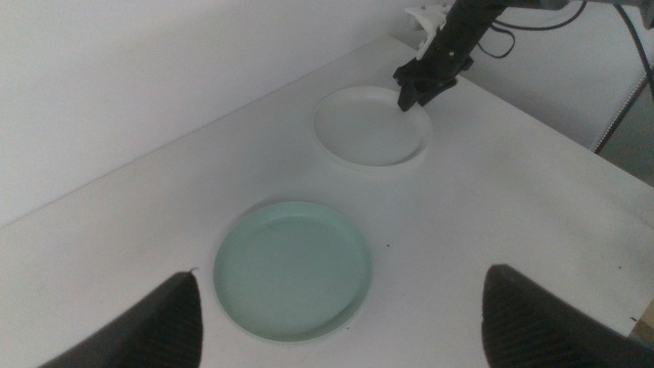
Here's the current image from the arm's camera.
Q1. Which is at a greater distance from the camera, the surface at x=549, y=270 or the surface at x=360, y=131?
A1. surface at x=360, y=131

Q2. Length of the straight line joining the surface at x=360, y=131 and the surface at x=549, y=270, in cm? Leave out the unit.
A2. 33.0

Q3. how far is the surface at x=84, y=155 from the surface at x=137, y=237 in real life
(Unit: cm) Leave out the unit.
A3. 13.4

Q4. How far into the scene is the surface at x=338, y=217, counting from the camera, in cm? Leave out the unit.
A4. 59.9

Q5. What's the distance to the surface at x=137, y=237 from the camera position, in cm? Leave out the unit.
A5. 59.2

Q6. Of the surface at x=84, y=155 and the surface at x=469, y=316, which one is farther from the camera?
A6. surface at x=84, y=155

